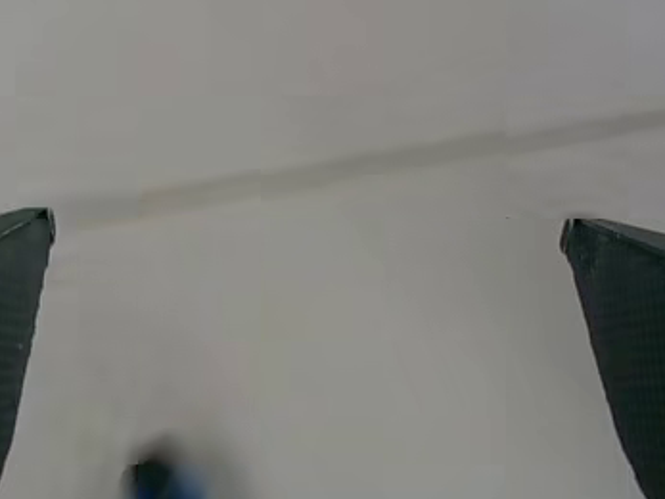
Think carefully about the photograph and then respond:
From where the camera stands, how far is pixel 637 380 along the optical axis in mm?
90

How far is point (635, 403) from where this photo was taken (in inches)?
3.53

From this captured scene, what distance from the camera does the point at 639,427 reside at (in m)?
0.09

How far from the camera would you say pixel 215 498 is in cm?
17.5
